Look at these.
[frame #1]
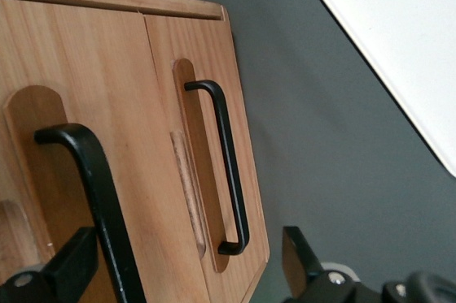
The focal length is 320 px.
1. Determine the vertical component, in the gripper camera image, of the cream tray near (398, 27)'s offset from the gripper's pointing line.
Up by 12.8 cm.
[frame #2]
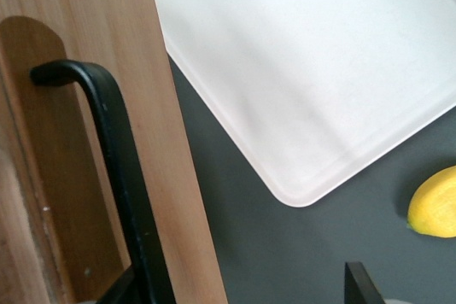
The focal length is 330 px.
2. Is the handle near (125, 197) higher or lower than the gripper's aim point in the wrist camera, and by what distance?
Up by 4.2 cm.
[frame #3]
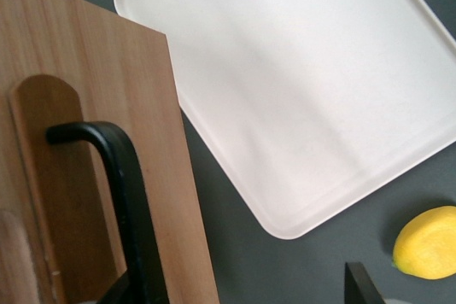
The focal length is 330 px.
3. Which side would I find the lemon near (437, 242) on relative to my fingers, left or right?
Right.
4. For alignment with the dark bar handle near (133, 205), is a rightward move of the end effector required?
No.
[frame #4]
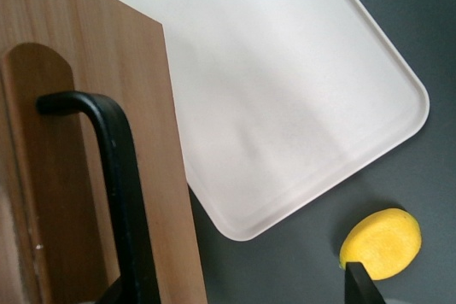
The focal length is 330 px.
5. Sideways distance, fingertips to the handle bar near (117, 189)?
Left by 4.2 cm.
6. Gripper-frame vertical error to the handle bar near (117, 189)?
Up by 4.6 cm.
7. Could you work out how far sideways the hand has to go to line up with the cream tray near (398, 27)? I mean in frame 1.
Right by 19.4 cm.
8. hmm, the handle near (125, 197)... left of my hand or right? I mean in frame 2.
Left.
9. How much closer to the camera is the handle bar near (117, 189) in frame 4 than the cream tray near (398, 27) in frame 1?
18.5 cm.
